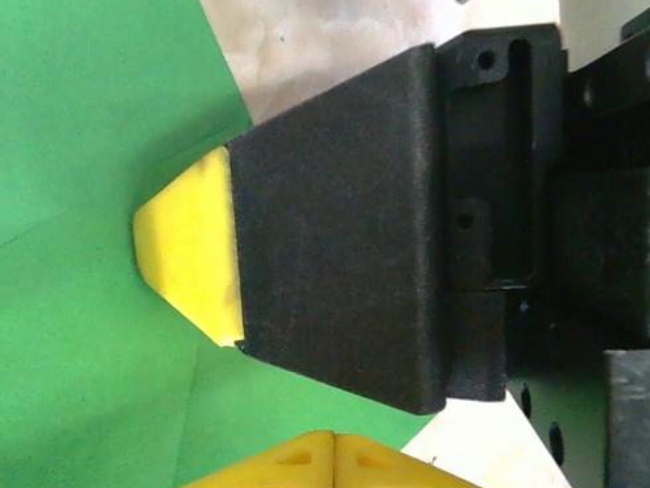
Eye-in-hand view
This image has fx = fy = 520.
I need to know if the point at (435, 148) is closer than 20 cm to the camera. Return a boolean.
True

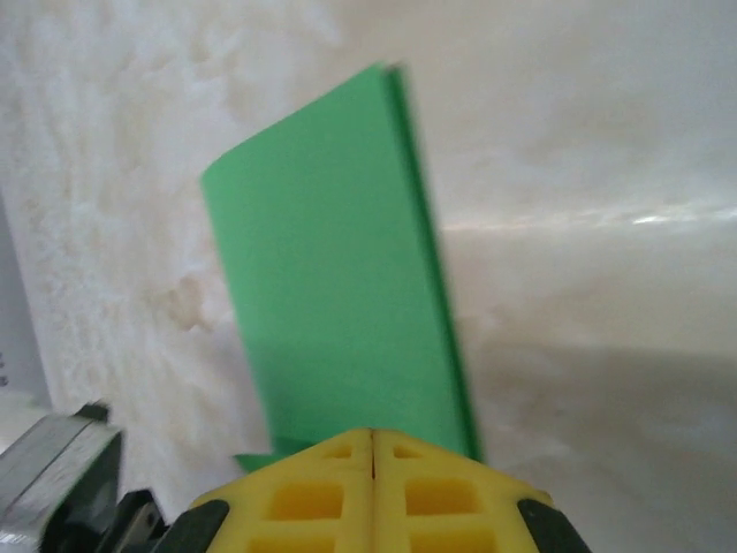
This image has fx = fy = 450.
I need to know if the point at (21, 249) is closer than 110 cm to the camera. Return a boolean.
True

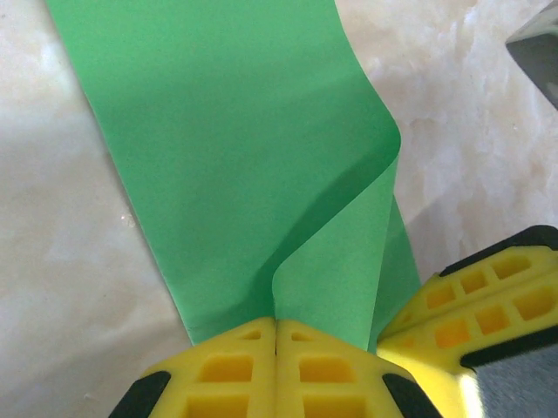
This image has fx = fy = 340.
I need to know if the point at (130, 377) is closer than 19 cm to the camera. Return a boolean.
True

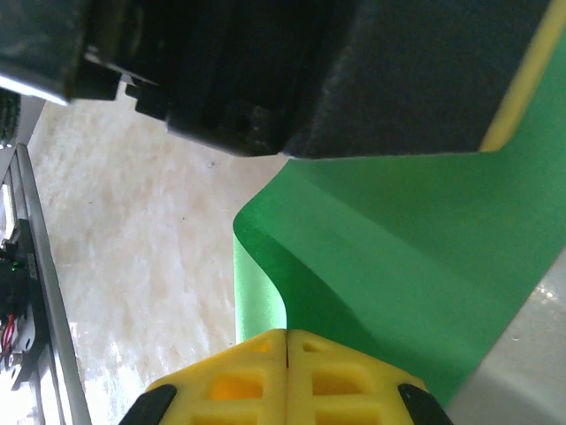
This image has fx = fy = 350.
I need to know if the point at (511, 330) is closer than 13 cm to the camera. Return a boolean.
True

